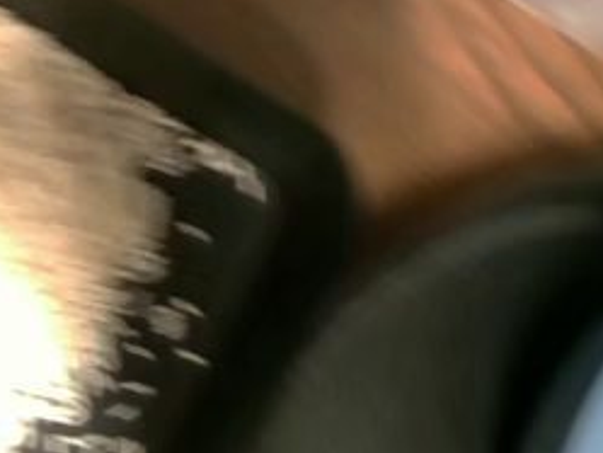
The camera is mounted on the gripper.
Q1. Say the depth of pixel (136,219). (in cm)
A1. 23.1

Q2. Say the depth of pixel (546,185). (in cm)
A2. 28.5

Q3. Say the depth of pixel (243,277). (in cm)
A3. 24.7

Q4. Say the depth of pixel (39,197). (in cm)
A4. 21.9

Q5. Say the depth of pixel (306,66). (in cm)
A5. 25.7

